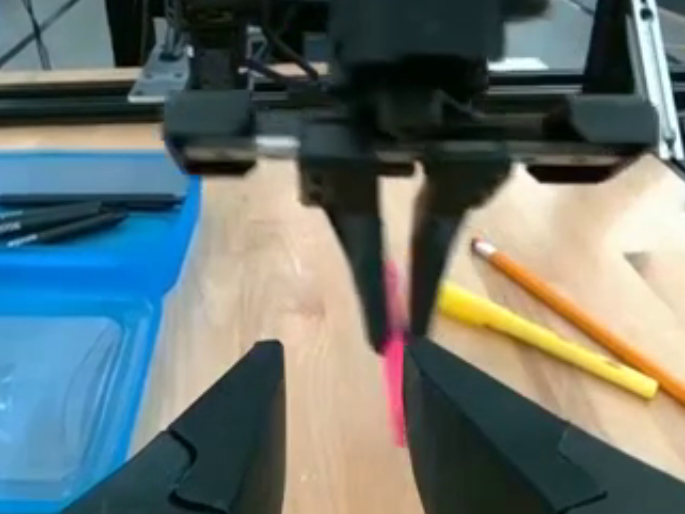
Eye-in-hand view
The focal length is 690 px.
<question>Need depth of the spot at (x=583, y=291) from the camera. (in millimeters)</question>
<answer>401 mm from the camera.</answer>
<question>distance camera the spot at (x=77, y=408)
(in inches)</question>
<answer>Around 12.1 in.</answer>
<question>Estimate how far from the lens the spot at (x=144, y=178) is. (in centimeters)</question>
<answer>I'd estimate 48.0 cm.</answer>
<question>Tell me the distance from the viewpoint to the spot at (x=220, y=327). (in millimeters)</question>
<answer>I'd estimate 362 mm.</answer>
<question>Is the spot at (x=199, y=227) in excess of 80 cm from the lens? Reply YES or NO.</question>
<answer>NO</answer>
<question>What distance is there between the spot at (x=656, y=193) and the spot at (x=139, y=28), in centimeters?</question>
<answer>Around 76.7 cm, point to point.</answer>
